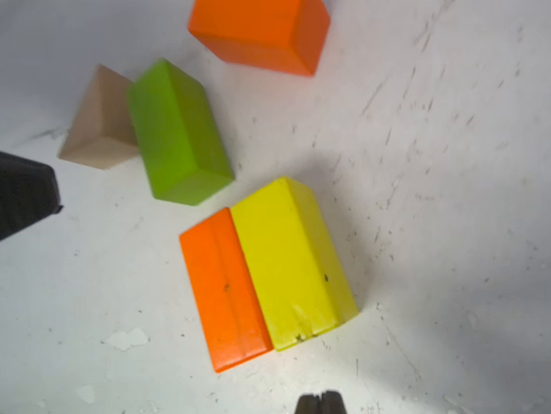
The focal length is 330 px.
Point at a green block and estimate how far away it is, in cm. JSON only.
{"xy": [187, 166], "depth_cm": 15.3}
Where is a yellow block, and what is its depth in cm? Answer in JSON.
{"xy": [301, 284], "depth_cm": 12.6}
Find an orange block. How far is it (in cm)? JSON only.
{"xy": [259, 19], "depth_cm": 14.6}
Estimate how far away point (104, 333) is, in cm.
20.6
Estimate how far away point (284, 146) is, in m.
0.169
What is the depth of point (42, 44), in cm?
25.9
